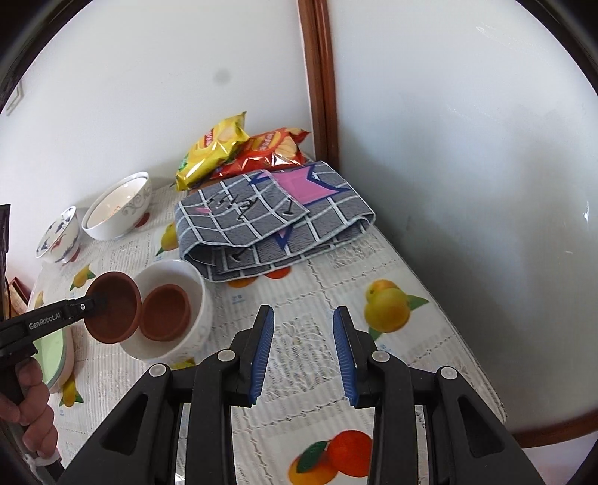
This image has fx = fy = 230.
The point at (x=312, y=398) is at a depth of 184 millimetres.
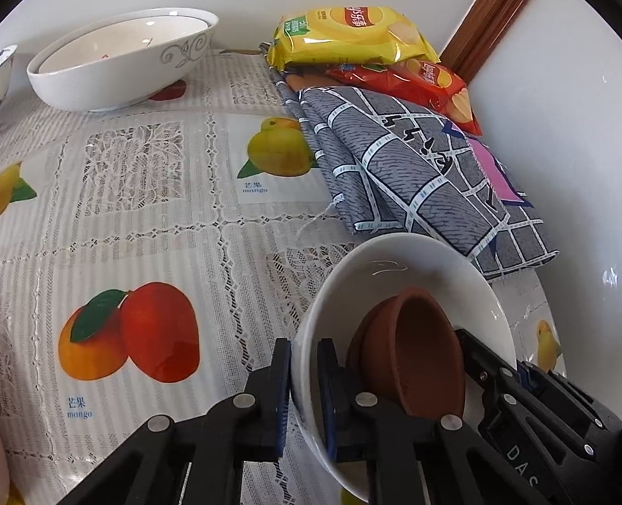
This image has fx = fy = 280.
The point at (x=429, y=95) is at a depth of 274 millimetres.
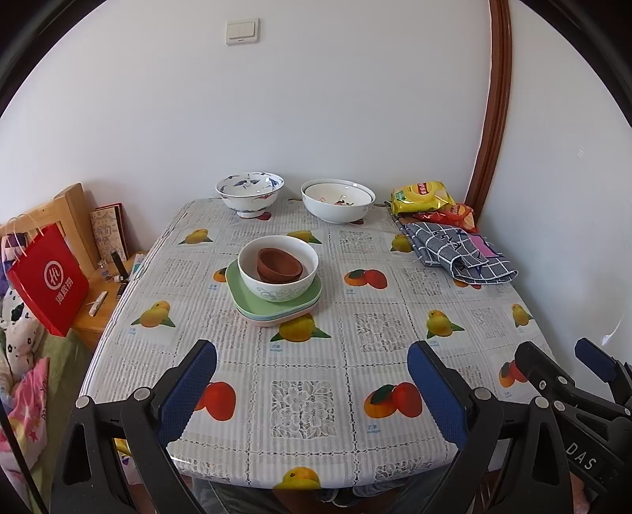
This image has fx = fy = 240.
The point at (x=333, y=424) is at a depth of 253 millimetres.
